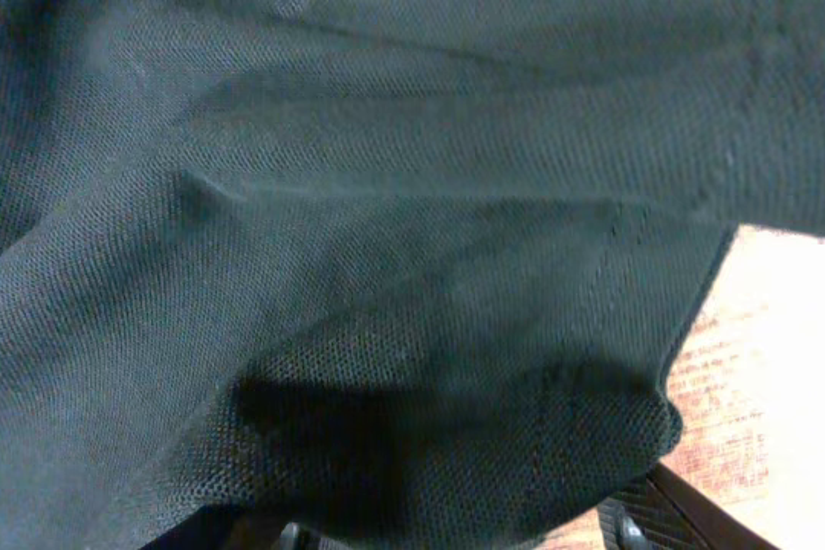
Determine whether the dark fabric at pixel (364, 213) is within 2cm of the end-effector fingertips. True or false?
False
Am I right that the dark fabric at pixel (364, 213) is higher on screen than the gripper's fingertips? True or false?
True
